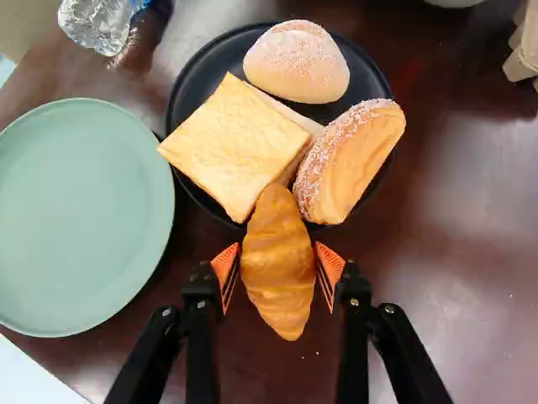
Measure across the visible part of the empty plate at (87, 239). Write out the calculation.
Real span ≈ 25.3 cm
Opposite edges: (87, 98), (87, 330)
Span in pixels = 330 - 98 = 232 px
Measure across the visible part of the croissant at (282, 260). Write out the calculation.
Real span ≈ 6.1 cm
Opposite edges: (239, 260), (314, 260)
Span in pixels = 314 - 239 = 75 px
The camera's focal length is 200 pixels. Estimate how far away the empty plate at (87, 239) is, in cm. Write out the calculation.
Distance = focal length × real span / span in pixels = 200 × 25.3 / 232 = 21.8 cm
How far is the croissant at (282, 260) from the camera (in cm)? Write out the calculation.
Distance = focal length × real span / span in pixels = 200 × 6.1 / 75 = 16.3 cm
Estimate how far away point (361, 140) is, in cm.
17.4
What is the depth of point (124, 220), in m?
0.219
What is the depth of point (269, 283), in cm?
15.6
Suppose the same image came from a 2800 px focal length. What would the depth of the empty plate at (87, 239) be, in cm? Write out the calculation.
Distance = focal length × real span / span in pixels = 2800 × 25.3 / 232 = 305.3 cm
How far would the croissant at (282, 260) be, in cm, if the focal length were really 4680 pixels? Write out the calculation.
Distance = focal length × real span / span in pixels = 4680 × 6.1 / 75 = 380.6 cm
